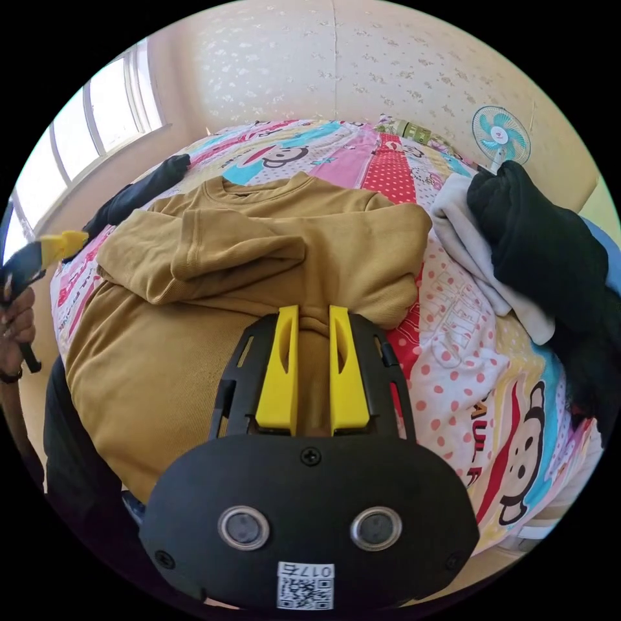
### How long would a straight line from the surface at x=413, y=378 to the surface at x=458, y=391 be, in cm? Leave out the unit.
5.2

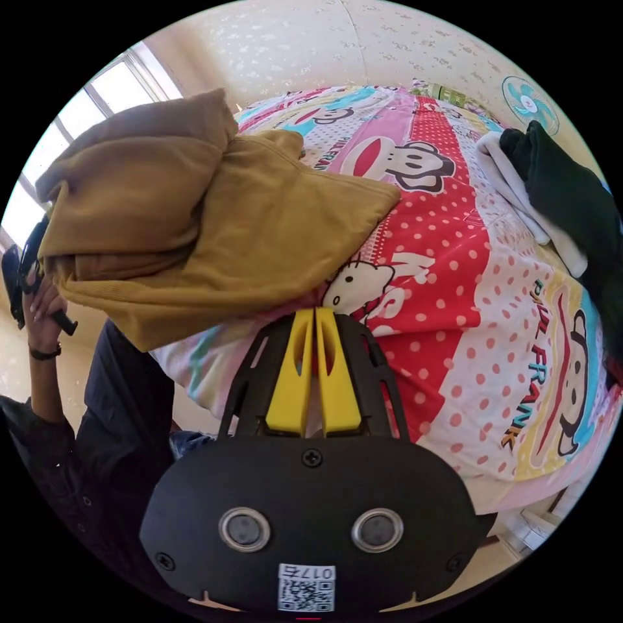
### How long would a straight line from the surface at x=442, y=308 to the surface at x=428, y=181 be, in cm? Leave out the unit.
20.5

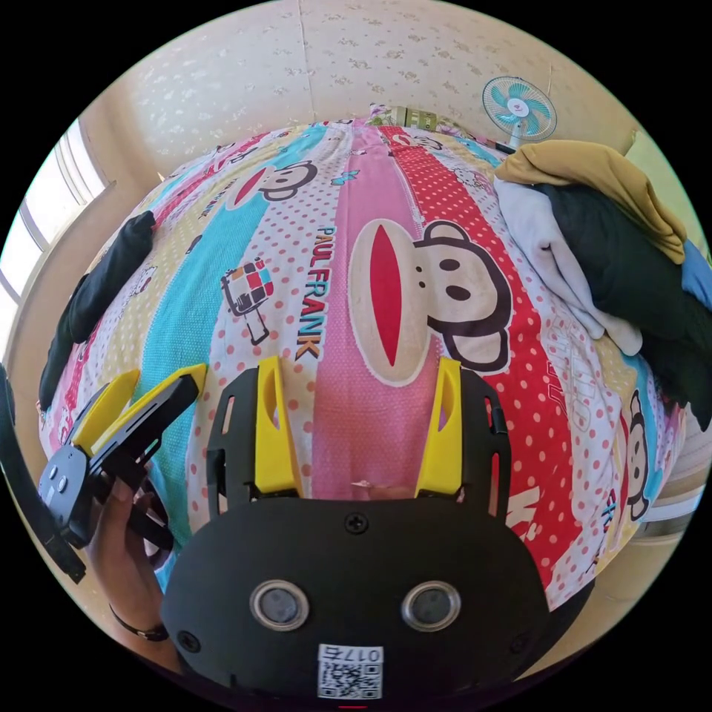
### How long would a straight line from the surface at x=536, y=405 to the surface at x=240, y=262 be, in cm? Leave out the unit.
37.2

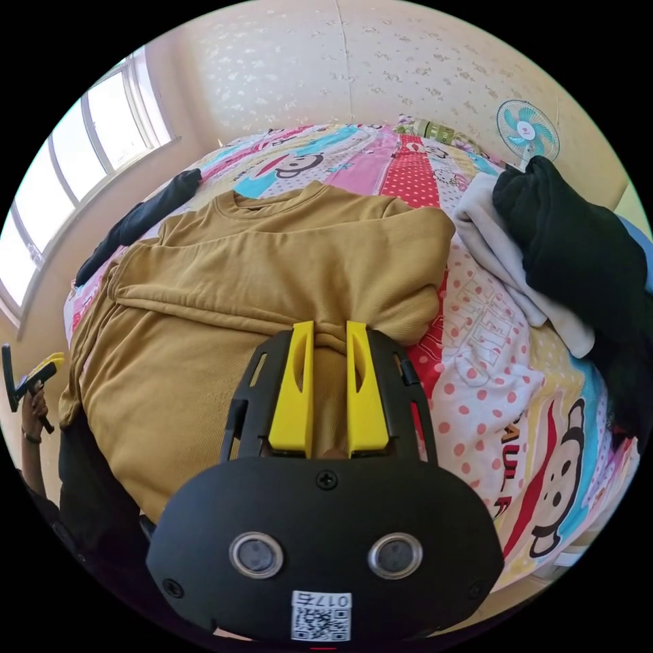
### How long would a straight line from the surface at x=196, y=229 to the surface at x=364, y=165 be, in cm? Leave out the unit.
43.2

